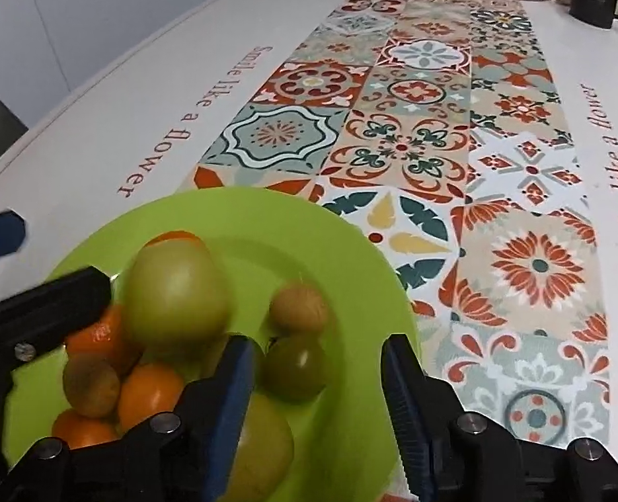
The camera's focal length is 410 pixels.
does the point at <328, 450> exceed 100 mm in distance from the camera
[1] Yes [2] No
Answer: 1
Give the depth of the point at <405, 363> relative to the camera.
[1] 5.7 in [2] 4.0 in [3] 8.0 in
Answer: 2
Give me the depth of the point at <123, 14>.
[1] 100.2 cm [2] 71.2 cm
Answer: 1
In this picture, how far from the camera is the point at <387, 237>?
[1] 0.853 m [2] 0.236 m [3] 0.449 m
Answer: 2
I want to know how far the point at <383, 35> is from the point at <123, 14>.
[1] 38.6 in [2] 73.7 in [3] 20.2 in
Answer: 1
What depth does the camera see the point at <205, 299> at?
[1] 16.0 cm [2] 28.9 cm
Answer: 1
